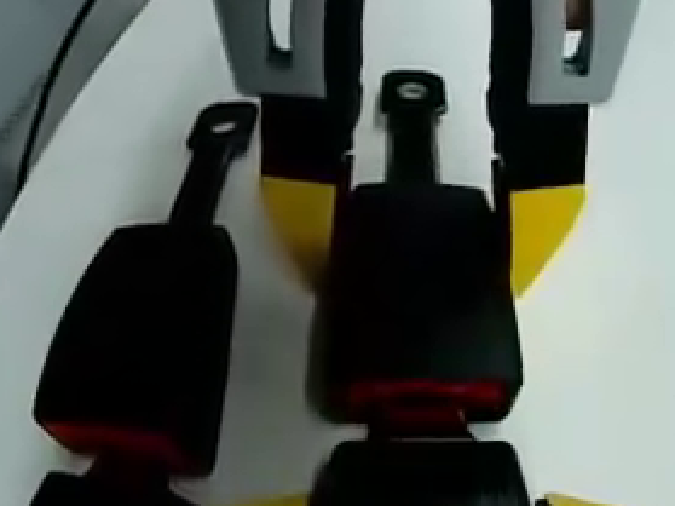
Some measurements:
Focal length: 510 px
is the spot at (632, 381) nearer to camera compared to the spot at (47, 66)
Yep.

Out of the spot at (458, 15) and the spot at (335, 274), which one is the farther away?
The spot at (458, 15).

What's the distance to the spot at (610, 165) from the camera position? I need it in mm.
199 mm.

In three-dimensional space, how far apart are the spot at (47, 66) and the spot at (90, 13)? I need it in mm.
48 mm.

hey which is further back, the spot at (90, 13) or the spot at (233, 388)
The spot at (90, 13).

